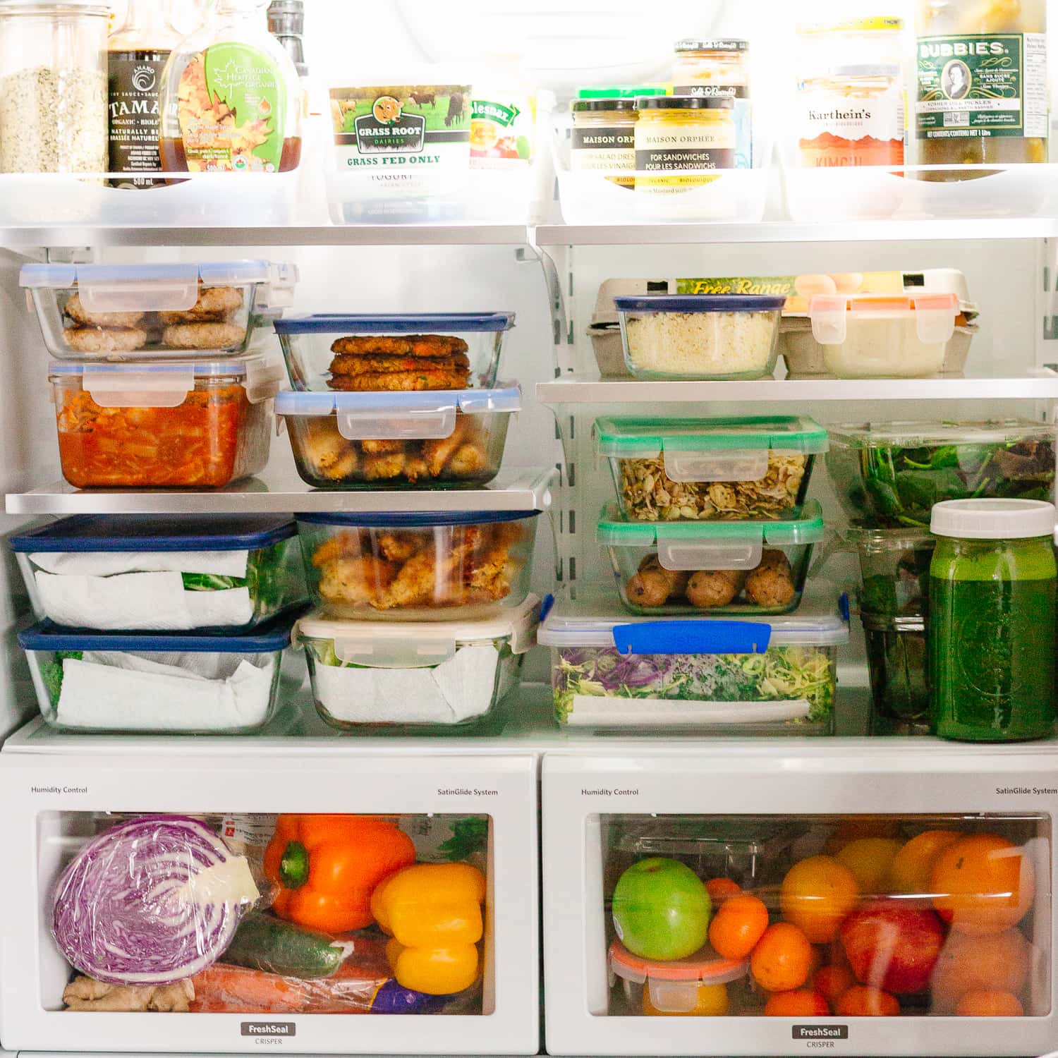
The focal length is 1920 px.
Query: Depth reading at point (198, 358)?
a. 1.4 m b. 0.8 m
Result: a
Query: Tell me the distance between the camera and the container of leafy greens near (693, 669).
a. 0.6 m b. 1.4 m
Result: b
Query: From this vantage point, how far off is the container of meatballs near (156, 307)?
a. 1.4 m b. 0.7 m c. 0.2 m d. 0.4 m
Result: a
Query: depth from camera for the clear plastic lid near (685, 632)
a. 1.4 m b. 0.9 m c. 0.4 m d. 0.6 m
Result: a
